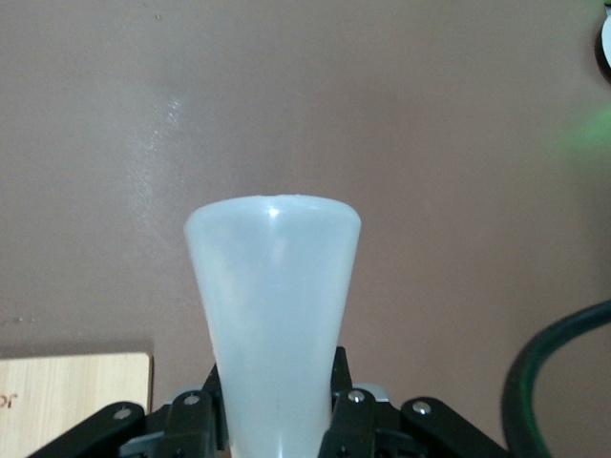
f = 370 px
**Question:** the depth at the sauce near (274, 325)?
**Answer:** The depth is 12.1 cm.

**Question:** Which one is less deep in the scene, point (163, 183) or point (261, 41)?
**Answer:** Point (163, 183) is closest.

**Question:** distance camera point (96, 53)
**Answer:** 33.9 cm, roughly.

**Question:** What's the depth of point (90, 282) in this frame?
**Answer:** Somewhere near 29.8 cm.

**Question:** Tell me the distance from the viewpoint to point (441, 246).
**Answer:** 38.4 cm or so.

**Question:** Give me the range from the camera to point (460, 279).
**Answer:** I'd say 38.2 cm.

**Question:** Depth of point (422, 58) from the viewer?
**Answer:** Somewhere near 43.2 cm.

